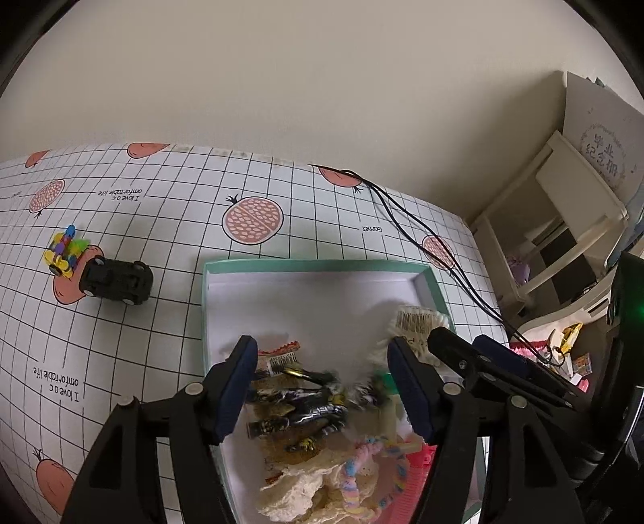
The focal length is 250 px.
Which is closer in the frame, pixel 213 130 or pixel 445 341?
pixel 445 341

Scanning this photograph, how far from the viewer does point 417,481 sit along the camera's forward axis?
0.461ft

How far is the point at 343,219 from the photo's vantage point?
290mm

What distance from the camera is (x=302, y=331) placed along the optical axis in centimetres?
20.1

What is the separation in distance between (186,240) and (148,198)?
0.081 metres

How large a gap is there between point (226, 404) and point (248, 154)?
0.313 m

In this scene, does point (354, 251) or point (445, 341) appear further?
point (354, 251)

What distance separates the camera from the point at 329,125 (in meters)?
0.310

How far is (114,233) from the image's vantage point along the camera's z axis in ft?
0.597

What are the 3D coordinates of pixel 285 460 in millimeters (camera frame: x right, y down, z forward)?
(-23, 119, 129)

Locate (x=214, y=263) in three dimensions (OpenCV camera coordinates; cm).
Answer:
(-8.0, -1.1, 17.3)

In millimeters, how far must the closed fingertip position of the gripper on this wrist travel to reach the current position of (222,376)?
64

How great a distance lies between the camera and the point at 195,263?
0.201m

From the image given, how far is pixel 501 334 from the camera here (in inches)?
11.62

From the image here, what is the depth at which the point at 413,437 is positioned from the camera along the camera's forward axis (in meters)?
0.153

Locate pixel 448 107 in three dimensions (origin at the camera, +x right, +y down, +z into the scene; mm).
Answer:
(197, -262, 278)

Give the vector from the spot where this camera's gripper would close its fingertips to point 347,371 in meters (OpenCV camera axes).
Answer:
(0.022, 0.043, 0.067)

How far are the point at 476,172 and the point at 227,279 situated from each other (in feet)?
1.526

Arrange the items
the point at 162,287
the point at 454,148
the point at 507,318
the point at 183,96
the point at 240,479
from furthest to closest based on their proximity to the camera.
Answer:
the point at 507,318, the point at 454,148, the point at 183,96, the point at 162,287, the point at 240,479

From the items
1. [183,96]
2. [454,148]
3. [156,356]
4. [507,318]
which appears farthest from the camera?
[507,318]

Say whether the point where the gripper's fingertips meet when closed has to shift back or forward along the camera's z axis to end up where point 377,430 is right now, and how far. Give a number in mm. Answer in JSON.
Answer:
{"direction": "forward", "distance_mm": 22}

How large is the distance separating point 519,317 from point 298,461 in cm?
51.8

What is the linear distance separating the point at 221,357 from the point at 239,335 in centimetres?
2.3

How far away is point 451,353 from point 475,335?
0.194 metres

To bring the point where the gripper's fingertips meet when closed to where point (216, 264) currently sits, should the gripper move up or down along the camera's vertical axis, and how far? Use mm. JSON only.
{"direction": "up", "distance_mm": 45}

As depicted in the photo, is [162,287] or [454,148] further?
[454,148]

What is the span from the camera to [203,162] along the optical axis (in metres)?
0.264
